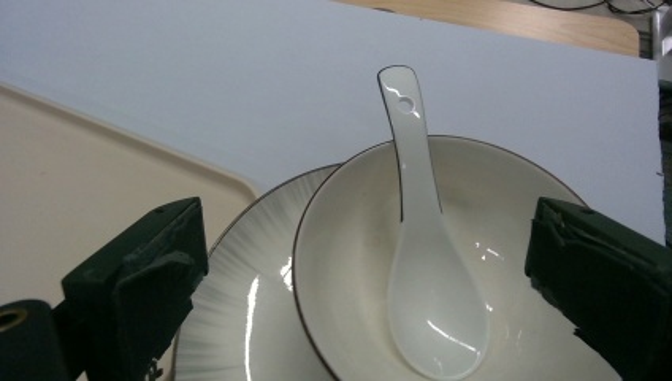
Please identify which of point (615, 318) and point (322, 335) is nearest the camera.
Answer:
Point (615, 318)
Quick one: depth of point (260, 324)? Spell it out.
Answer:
Eighteen centimetres
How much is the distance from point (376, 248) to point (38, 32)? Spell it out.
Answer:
Forty-three centimetres
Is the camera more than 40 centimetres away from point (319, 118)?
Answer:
No
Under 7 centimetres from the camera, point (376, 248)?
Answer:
No
